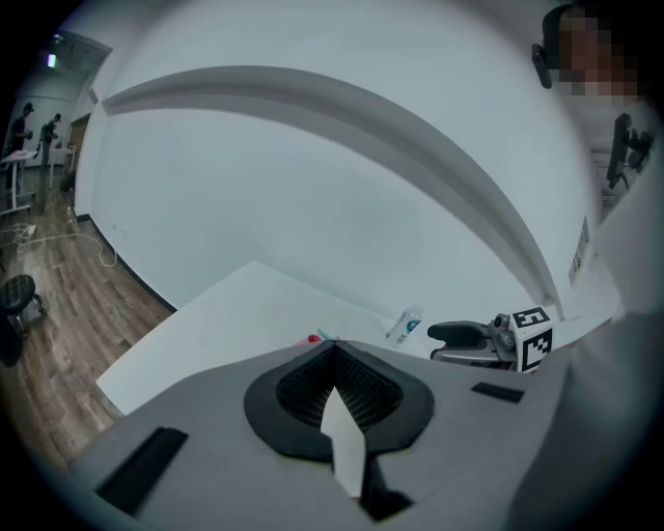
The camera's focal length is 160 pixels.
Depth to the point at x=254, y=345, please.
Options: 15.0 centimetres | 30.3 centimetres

30.3 centimetres

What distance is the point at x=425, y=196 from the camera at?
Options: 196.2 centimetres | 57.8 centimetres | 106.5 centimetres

57.8 centimetres

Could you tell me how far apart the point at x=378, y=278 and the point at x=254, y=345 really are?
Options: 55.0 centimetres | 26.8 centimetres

55.0 centimetres

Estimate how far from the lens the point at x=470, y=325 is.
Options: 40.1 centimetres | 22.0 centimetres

22.0 centimetres

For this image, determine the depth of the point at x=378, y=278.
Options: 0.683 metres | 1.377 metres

0.683 metres

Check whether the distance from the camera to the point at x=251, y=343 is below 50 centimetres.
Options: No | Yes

Yes

